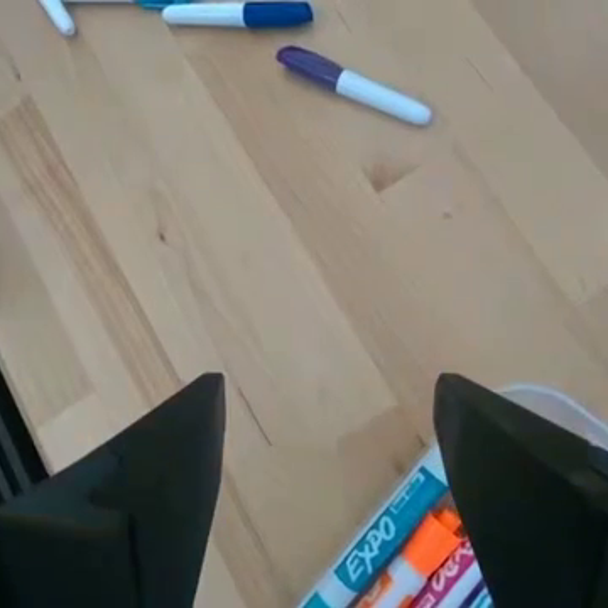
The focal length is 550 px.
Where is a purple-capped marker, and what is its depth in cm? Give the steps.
Position in the image: (299, 59)
Opposite edges: (278, 51), (428, 121)
Span in the image = sqrt((428 - 278)**2 + (121 - 51)**2) = 166 px
Actual span ~ 8.8 cm
Depth = focal length * actual span / span in the image = 550 * 8.8 / 166 = 29.2 cm
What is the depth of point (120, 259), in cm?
31.1
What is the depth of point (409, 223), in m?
0.279
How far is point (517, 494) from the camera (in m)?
0.078
